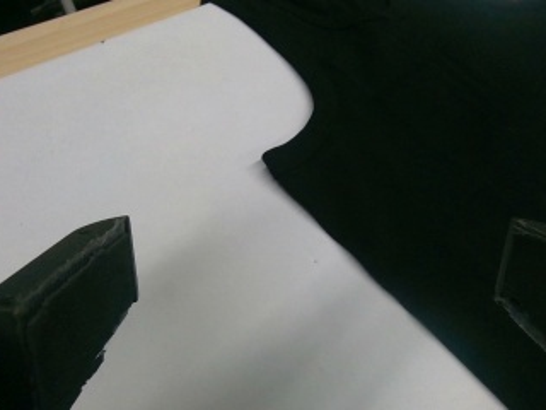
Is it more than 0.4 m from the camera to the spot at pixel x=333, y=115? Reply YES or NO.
NO
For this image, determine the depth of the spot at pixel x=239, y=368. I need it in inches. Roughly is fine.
Approximately 7 in
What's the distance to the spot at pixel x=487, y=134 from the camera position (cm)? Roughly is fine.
Approximately 25 cm
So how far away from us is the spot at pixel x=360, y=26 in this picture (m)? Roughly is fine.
Approximately 0.32 m
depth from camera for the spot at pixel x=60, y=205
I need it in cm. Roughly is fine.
Approximately 21 cm
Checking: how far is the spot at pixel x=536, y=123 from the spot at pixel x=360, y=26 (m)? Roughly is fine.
Approximately 0.16 m
